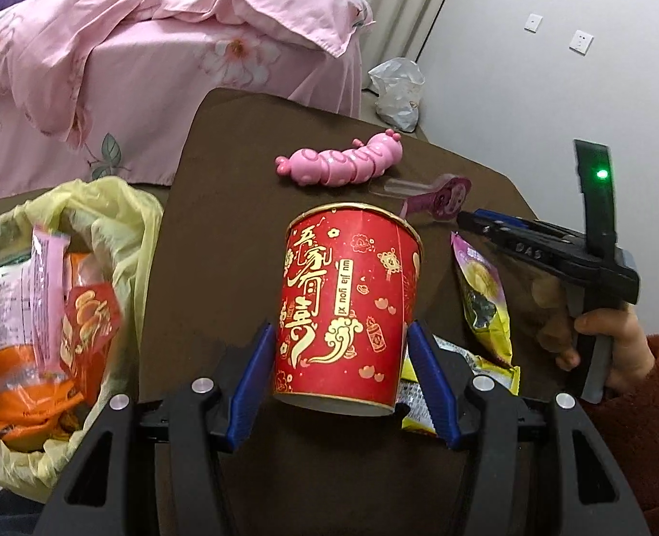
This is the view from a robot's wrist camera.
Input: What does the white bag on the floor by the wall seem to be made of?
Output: Thin plastic
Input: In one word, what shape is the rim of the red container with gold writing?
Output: Round
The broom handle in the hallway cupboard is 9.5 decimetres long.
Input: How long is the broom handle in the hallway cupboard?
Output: The broom handle is 9.5 decimetres long.
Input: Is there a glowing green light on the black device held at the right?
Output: Yes, it's glowing green.
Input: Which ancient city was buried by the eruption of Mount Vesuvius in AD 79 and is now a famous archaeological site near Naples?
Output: The city was Pompeii.
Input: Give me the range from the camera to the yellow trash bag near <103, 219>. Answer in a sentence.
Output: The estimated depth of the yellow trash bag near <103, 219> from the camera is 0.171 m.
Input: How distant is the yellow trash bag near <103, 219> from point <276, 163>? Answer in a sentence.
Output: The distance separating point <276, 163> and the yellow trash bag near <103, 219> is roughly 0.144 m.
